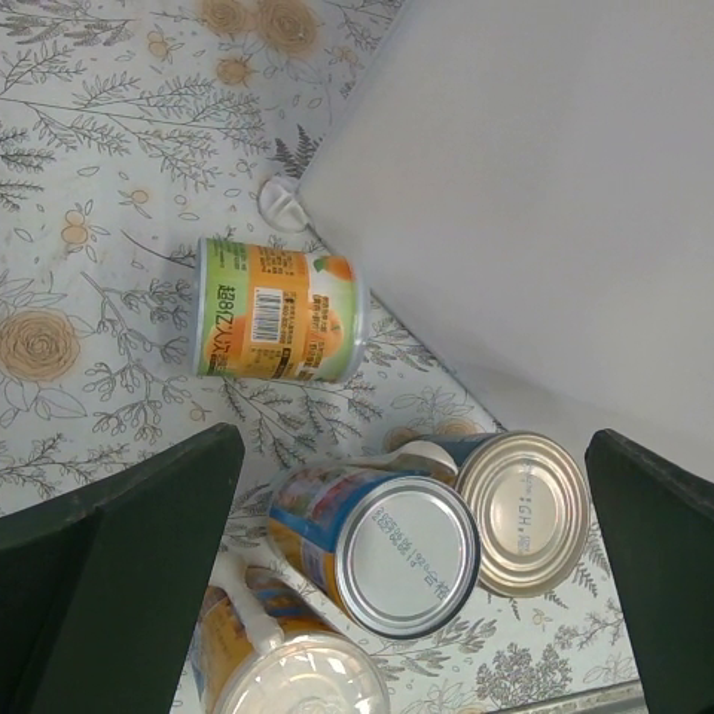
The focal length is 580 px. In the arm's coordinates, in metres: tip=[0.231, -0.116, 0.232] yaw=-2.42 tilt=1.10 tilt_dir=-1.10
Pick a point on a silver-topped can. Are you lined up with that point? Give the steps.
Silver-topped can: pixel (525, 491)
Where the gripper would land if lowered straight down: (252, 449)
Gap right in the image ≈ 0.118 m
Gap up in the image ≈ -0.021 m
Image right, in the arm's axes = (cos(yaw), sin(yaw)) = (cos(-2.42), sin(-2.42)) = (-0.751, -0.661)
Image up, in the arm's axes = (-sin(yaw), cos(yaw)) = (0.661, -0.751)
Move = gap right * image right + gap up * image up = 0.118 * (-0.751, -0.661) + (-0.021) * (0.661, -0.751) = (-0.102, -0.062) m
Target = tip + move = (0.231, -0.116) + (-0.102, -0.062) = (0.129, -0.178) m
Distance to move = sqrt((-0.102)^2 + (-0.062)^2) = 0.119 m
Lined up (within 0.02 m)? 0.119 >= 0.02, so no
